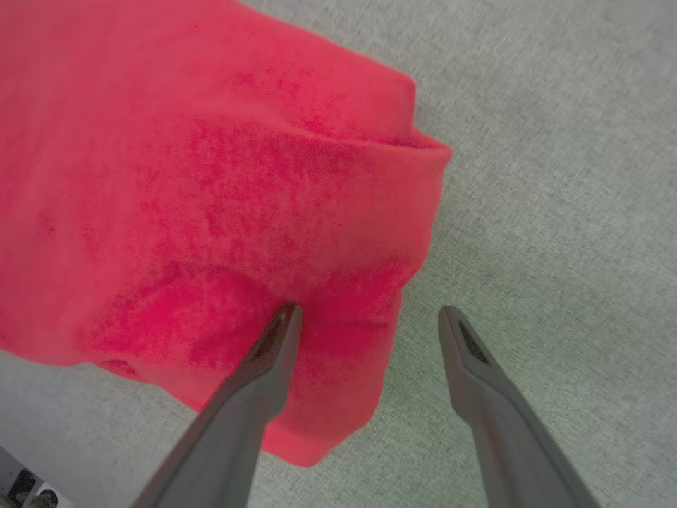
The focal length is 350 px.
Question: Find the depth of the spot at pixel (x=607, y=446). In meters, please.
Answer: Around 0.143 meters

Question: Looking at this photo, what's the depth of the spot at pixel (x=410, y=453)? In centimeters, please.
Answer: Around 14.9 centimeters

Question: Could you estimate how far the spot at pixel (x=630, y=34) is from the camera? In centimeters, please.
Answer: Around 14.6 centimeters

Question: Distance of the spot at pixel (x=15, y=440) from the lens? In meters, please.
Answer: Around 0.169 meters

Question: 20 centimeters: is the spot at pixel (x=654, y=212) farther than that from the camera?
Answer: No

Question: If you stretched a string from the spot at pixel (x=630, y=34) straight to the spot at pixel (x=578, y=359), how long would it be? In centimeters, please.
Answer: Around 15.0 centimeters

